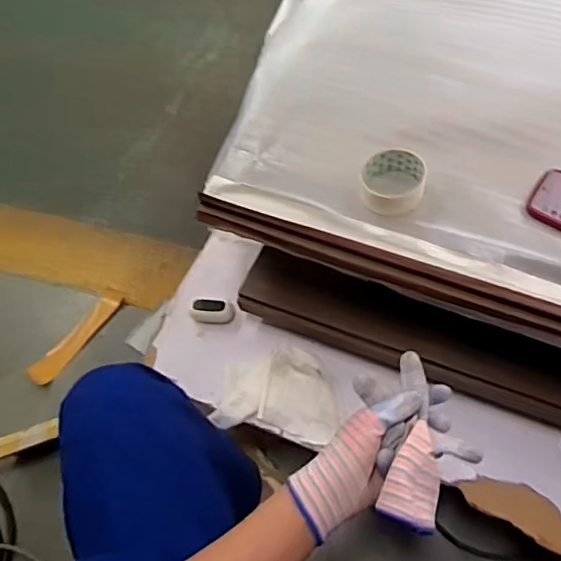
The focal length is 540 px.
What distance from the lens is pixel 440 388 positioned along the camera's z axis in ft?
1.757

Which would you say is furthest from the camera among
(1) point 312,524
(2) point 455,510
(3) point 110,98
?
(3) point 110,98

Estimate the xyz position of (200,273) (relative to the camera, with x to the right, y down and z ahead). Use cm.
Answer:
(-14.1, -1.5, 98.5)

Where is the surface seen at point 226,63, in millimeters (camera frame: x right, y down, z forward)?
(-165, -663, 1614)

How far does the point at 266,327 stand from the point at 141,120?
1.046 m

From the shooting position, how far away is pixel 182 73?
1.592 metres

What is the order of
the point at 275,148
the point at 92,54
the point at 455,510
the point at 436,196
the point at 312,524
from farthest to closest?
the point at 92,54, the point at 455,510, the point at 275,148, the point at 436,196, the point at 312,524

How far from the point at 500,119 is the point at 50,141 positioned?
1.560 m

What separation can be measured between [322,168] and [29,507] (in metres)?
0.860

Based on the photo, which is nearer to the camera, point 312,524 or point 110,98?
point 312,524

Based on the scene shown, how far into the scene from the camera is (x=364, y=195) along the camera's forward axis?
70.0 centimetres

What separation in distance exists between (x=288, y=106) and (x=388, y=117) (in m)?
0.149

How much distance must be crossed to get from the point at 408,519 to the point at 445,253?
318 millimetres

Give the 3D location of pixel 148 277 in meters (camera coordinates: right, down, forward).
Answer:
(-0.297, -0.012, 1.266)

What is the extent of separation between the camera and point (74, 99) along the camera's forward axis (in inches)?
70.78

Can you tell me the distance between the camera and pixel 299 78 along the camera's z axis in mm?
801

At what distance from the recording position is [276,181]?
745 millimetres

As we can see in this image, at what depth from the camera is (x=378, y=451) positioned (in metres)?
0.497

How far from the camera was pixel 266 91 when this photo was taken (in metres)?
0.799

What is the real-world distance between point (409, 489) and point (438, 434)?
6.1 cm

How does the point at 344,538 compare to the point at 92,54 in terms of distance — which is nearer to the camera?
the point at 344,538

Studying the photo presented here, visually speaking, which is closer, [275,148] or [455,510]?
[275,148]

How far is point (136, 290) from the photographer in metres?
1.256
